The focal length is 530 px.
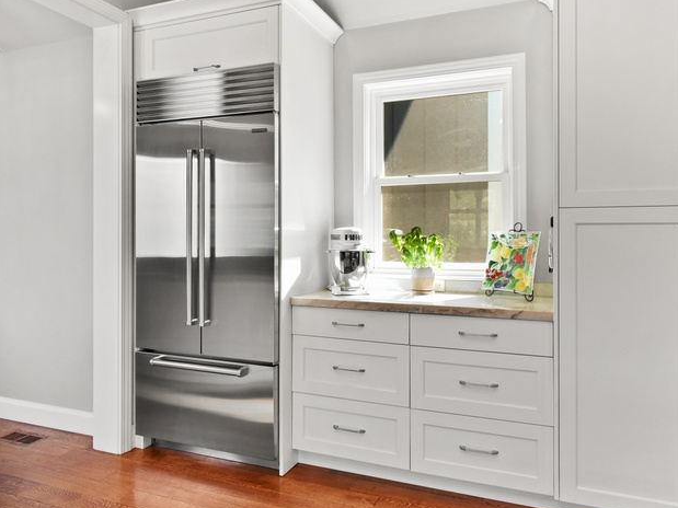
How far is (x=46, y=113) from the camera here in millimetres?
3402

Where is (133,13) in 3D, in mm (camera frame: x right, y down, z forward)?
(-1109, -1300, 2968)

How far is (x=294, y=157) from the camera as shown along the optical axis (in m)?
2.71

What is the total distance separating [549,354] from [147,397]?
2.11m

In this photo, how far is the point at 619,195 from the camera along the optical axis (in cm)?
200

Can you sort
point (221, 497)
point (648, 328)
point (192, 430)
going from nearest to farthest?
1. point (648, 328)
2. point (221, 497)
3. point (192, 430)

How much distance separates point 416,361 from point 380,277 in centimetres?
81

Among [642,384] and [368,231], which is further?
[368,231]

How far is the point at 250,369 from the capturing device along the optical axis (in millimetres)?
2668

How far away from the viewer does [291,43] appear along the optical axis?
2.71 metres

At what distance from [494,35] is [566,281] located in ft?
4.76

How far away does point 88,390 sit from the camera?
10.8 ft

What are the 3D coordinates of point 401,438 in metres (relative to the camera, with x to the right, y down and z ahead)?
(0.29, 0.85, 2.42)

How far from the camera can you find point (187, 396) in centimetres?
283

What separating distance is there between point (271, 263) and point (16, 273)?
78.0 inches

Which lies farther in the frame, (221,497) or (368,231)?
(368,231)

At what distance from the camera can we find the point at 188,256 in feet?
9.02

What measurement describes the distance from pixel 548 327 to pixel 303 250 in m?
1.30

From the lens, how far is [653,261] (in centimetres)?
196

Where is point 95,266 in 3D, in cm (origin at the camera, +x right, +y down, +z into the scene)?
(-134, 7, 300)

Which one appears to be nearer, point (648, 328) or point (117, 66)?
point (648, 328)

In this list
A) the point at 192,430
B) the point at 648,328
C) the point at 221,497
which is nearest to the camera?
the point at 648,328

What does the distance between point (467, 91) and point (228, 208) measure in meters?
1.45
